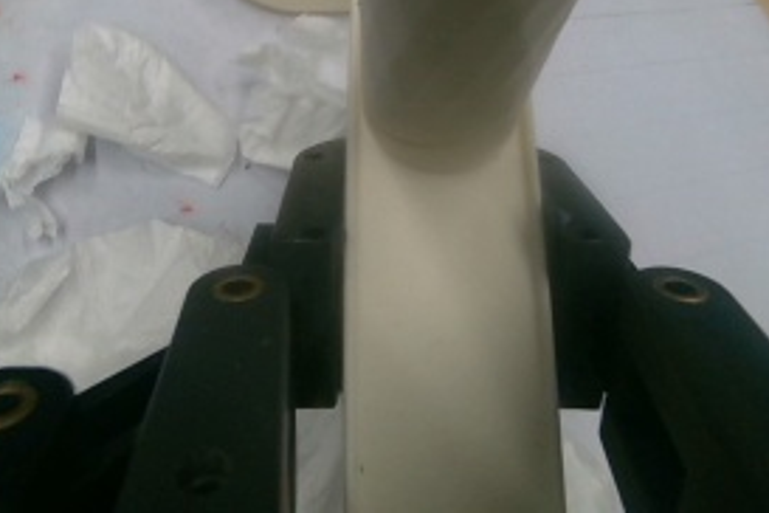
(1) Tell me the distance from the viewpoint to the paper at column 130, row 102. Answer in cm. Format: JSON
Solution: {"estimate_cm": 19.7}
